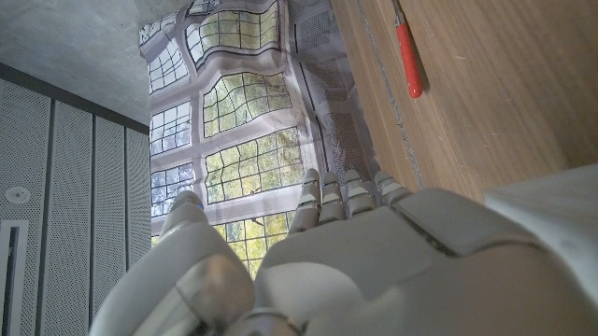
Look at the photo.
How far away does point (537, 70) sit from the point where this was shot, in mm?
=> Around 123 millimetres.
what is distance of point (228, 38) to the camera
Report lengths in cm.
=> Around 73.8 centimetres.
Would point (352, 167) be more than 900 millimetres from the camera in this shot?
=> No.
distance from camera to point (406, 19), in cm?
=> Around 25.5 centimetres.
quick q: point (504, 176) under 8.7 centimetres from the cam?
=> No.
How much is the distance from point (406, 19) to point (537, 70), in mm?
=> Around 176 millimetres.
